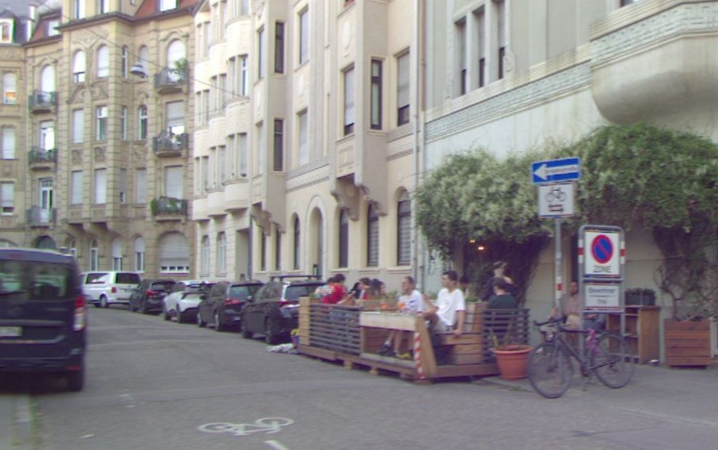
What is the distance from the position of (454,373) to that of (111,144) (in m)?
40.8

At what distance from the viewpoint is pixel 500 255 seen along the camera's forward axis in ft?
42.6

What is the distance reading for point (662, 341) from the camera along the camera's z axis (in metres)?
11.1

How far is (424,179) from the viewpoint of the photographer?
16.8m

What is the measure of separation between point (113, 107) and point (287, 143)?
2227 cm

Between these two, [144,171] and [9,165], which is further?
[9,165]

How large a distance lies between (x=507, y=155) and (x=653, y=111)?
342 centimetres

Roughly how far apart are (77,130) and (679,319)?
4562 centimetres

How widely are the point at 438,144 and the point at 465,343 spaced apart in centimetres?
840

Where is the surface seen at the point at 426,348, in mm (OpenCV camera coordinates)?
(970, 1701, 10964)

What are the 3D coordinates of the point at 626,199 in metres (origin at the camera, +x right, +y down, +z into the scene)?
(3.97, -0.37, 11.13)

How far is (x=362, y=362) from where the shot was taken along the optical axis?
12645 millimetres

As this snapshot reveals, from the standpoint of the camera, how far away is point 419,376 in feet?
36.0

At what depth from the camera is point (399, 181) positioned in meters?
21.1

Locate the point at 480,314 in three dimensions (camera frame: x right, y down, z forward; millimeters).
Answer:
(1828, 1287, 11429)

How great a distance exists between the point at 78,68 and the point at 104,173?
7.17 metres

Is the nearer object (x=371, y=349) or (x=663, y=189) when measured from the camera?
(x=663, y=189)

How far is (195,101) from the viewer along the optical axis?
44.1 m

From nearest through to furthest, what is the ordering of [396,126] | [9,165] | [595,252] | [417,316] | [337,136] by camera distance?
[595,252]
[417,316]
[396,126]
[337,136]
[9,165]

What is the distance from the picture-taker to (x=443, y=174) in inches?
635

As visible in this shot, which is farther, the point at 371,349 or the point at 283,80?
the point at 283,80

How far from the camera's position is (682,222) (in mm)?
10388

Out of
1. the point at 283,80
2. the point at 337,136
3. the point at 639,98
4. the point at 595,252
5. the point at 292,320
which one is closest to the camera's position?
the point at 595,252
